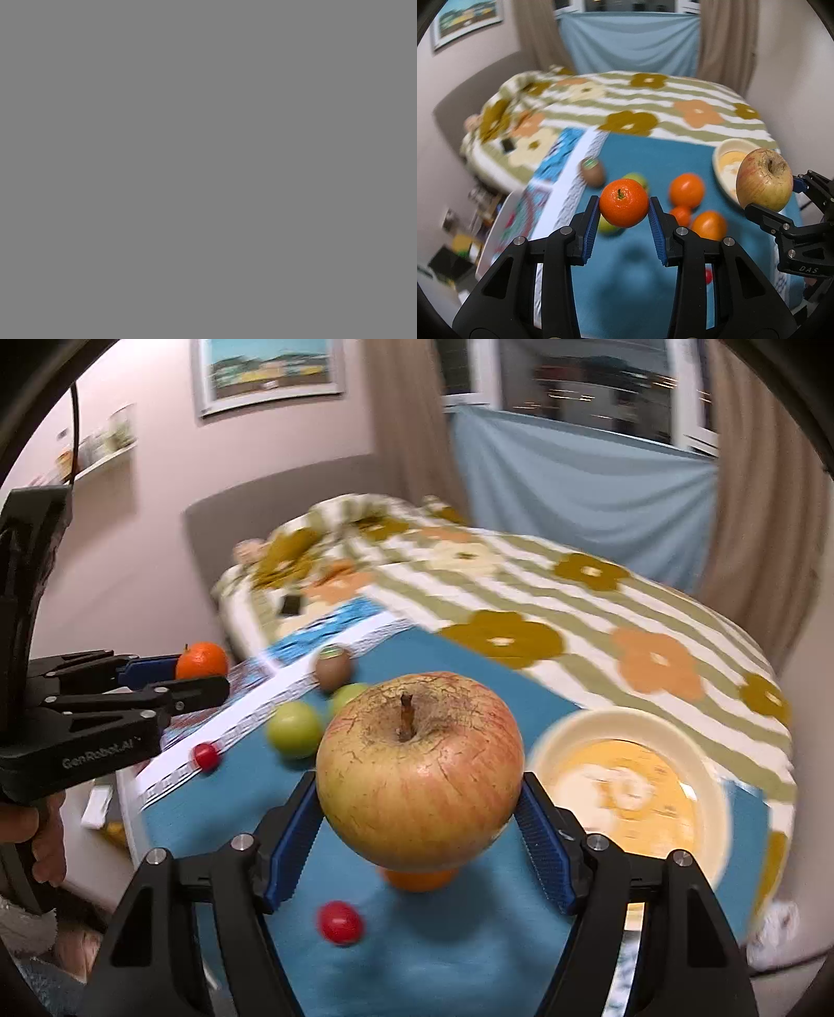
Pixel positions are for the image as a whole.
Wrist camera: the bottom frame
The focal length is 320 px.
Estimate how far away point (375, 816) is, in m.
0.078
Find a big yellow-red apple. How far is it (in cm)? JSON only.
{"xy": [420, 769], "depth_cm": 7.9}
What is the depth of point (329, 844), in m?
0.228
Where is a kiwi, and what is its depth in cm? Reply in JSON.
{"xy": [333, 667], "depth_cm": 33.7}
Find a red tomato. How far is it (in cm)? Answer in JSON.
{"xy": [341, 923], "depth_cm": 16.2}
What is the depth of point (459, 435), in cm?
124.5
